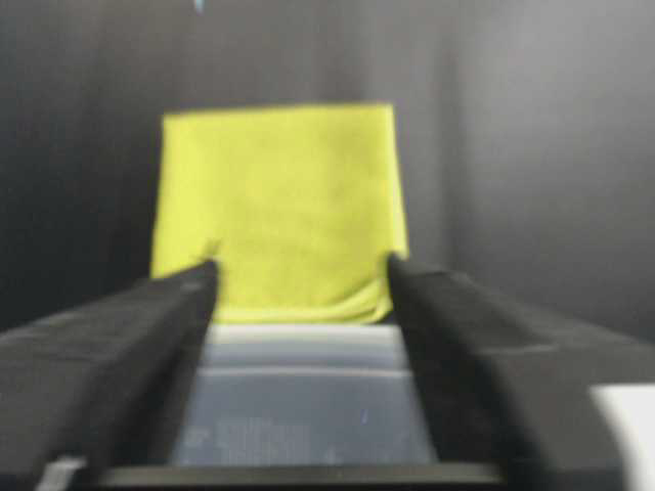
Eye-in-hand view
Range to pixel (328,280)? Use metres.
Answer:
around 0.394 metres
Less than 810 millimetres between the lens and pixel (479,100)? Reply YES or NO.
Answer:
YES
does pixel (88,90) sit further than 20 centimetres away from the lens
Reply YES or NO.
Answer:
YES
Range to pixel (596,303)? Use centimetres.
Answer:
around 39.4 centimetres
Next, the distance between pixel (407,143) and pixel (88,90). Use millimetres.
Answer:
around 222 millimetres
